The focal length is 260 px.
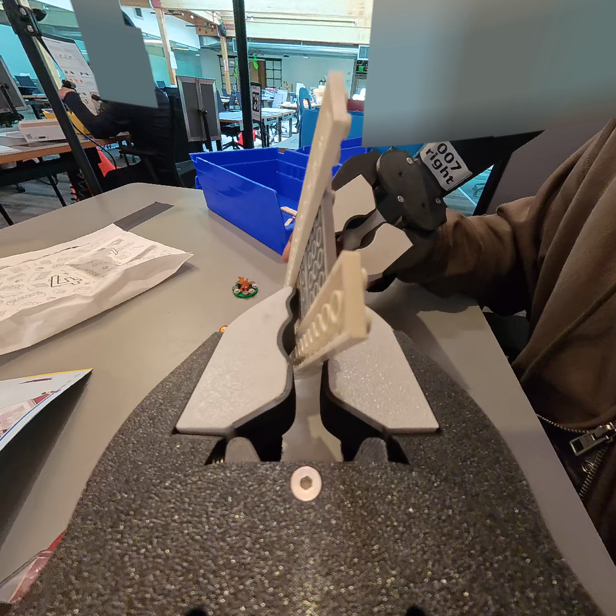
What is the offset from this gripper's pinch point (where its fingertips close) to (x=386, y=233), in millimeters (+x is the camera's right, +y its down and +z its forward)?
(58, -45, 44)

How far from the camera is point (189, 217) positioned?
0.519 metres

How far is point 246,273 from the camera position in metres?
0.373

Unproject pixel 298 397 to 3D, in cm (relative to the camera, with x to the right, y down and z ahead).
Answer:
(-0.8, 7.8, 22.6)

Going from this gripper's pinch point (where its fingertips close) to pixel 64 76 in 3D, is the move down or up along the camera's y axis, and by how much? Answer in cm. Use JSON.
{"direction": "up", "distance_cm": 168.8}

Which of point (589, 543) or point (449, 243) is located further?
point (449, 243)

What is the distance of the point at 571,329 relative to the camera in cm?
20.8

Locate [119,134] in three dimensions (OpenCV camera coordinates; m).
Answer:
(-1.308, -1.204, 1.790)

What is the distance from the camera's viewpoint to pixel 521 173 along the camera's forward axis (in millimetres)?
587

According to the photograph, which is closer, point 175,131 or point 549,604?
point 549,604

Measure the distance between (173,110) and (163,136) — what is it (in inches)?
6.88

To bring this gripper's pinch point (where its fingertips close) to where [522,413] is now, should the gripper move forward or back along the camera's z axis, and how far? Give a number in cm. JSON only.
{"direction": "forward", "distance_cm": 8.1}

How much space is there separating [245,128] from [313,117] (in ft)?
2.438

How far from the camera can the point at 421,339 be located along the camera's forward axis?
0.287m

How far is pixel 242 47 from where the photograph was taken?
116.0 cm

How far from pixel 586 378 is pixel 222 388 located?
273mm

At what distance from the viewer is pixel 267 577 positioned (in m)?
0.039

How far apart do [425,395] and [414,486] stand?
27mm

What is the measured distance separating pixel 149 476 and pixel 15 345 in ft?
0.983

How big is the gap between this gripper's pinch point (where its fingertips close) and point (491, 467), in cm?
10.6

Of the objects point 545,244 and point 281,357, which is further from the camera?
point 545,244

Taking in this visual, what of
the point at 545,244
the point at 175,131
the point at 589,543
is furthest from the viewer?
the point at 175,131

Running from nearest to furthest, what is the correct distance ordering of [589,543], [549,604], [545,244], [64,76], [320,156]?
[549,604], [320,156], [589,543], [545,244], [64,76]

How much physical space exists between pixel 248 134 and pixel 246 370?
5.346 feet

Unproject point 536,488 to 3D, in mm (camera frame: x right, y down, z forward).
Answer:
(160, 126, 181)

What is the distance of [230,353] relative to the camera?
0.086m

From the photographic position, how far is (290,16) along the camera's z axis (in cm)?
483.7
